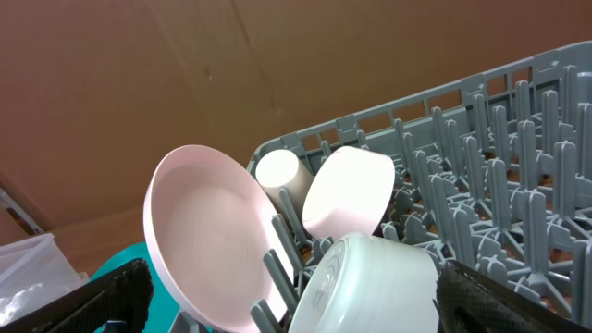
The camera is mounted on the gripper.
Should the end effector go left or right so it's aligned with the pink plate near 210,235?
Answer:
To line up with the pink plate near 210,235, the gripper must shift left.
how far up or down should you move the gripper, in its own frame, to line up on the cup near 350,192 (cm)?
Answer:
For the arm to point straight at the cup near 350,192, its up/down shift in the gripper's frame is 6.7 centimeters down.
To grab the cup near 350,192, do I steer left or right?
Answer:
To line up with the cup near 350,192, the gripper must shift right.
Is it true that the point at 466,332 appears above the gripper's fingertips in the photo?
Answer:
No.
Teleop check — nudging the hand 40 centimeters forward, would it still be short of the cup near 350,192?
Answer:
no
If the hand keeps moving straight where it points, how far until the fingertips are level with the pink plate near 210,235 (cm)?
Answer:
Measured along the approach axis, the fingertips are short of the pink plate near 210,235 by 17.0 centimeters.
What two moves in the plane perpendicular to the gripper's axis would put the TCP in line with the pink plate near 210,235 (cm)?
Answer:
To line the gripper up with the pink plate near 210,235 in its own frame, it should move 8.4 centimeters left and 11.6 centimeters down.
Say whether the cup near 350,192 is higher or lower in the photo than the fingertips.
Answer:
The cup near 350,192 is higher in the photo.
